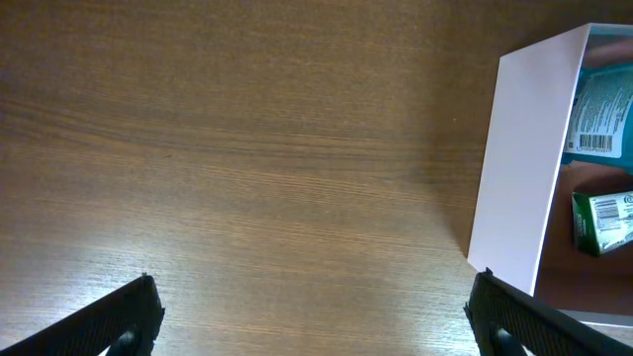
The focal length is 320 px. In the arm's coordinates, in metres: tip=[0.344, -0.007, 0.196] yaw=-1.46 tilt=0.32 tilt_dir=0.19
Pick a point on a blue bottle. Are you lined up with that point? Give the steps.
Blue bottle: at (598, 141)
Going straight down, the gripper lands at: (322, 185)
Error right in the picture ≈ 0.181 m
Error up in the picture ≈ 0.043 m
Picture right, in the arm's axes = (cos(yaw), sin(yaw)) = (cos(-1.46), sin(-1.46)) = (0.111, -0.994)
Picture up, in the arm's axes = (-sin(yaw), cos(yaw)) = (0.994, 0.111)
Move = error right · picture right + error up · picture up = 0.181 · (0.111, -0.994) + 0.043 · (0.994, 0.111) = (0.063, -0.175) m
New position = tip + move = (0.344, -0.007) + (0.063, -0.175) = (0.407, -0.182) m
Distance to move = √(0.063² + (-0.175)²) = 0.186 m
Lined up (within 0.02 m)? 0.186 ≥ 0.02, so no
